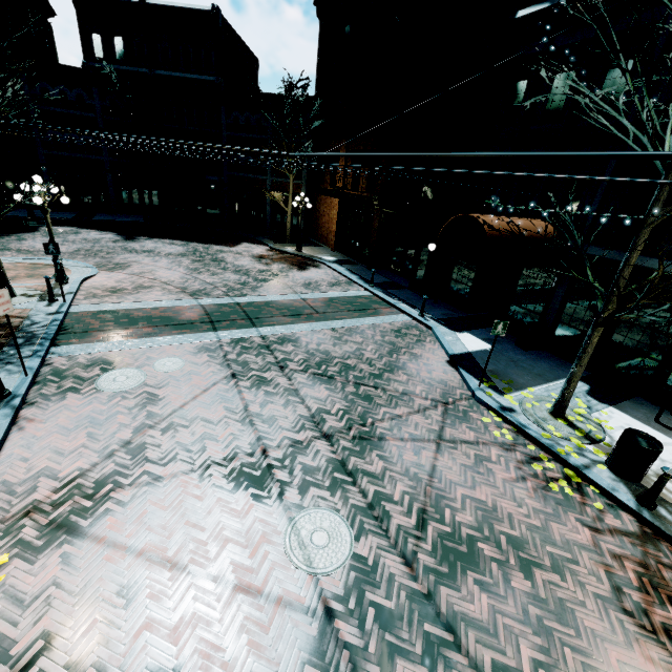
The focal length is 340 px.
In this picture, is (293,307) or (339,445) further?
(293,307)

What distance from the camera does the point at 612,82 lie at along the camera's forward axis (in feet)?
31.4

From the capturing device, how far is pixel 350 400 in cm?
826

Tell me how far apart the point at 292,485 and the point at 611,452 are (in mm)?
6579

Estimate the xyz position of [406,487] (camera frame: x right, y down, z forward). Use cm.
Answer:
(128, 274, 606)

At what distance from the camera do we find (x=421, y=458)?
676 cm

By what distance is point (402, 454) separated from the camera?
6.81 m

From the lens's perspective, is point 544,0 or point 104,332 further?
point 544,0

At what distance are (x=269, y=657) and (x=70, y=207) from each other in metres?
33.6

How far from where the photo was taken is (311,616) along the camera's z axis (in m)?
4.13

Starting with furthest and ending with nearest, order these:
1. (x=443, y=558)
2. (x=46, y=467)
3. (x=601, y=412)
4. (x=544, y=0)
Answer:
(x=544, y=0), (x=601, y=412), (x=46, y=467), (x=443, y=558)

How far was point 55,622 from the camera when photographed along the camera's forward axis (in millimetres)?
3816

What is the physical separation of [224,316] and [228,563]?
8.68 metres

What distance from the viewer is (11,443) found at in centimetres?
598

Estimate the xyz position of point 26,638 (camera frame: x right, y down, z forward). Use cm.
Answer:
(-337, 330, 366)

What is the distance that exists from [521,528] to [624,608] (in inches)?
55.6

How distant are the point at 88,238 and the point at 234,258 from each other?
355 inches

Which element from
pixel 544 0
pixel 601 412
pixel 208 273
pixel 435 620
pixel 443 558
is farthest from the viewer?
pixel 208 273

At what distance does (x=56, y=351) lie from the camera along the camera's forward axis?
28.8ft

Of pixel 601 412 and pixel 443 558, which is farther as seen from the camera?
pixel 601 412

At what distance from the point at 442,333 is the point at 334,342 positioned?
167 inches

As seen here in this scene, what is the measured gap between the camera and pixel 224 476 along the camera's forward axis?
5852 mm

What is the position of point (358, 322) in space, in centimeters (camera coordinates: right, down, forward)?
(86, -50, 1281)
